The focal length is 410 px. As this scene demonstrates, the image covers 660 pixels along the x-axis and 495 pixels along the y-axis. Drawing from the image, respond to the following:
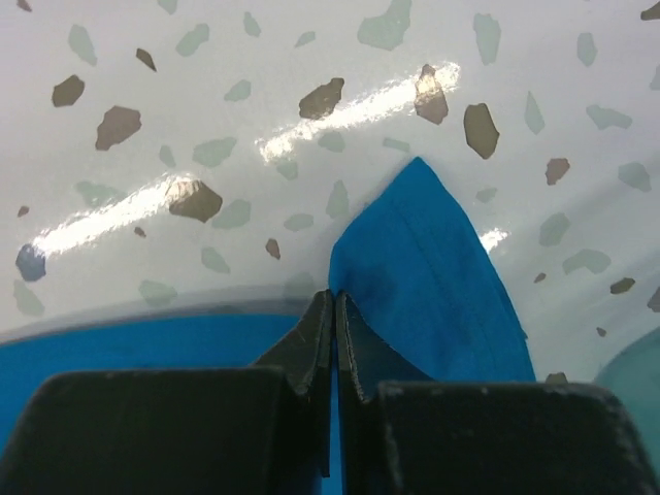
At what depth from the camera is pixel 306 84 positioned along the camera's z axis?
0.15m

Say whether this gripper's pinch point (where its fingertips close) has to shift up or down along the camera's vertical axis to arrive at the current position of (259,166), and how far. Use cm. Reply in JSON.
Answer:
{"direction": "up", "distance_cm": 5.1}

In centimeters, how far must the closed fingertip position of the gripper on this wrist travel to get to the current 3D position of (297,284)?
2.2

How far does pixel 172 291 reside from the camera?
0.16m

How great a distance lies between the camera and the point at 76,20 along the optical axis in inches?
5.56

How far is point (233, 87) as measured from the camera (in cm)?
14.7

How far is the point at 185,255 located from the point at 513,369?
14.4 cm

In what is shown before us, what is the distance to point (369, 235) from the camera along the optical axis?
0.521 ft

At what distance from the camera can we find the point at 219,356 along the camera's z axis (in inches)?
6.57

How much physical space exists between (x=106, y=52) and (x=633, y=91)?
0.20 meters

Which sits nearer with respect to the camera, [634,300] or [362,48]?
[362,48]

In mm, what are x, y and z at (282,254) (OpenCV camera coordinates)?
(-22, 0, 162)

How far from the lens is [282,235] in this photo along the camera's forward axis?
160 millimetres

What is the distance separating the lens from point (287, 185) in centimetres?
15.6

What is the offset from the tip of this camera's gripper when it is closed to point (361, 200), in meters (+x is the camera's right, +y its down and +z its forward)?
(0.010, -0.039, 0.008)

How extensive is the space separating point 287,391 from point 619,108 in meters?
0.17

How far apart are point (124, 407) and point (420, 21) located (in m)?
0.15

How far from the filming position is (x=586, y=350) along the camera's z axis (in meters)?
0.17

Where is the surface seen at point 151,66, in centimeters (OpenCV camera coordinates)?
(-6.8, -6.8, 14.5)

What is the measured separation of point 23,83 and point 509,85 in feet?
0.58

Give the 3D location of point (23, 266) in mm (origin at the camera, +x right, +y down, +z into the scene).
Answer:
(-126, 5, 160)

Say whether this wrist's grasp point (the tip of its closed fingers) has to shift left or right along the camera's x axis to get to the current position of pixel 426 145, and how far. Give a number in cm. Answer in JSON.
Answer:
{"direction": "right", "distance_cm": 3.5}

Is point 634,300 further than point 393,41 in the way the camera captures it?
Yes

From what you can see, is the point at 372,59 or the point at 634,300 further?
the point at 634,300

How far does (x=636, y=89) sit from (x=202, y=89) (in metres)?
0.16
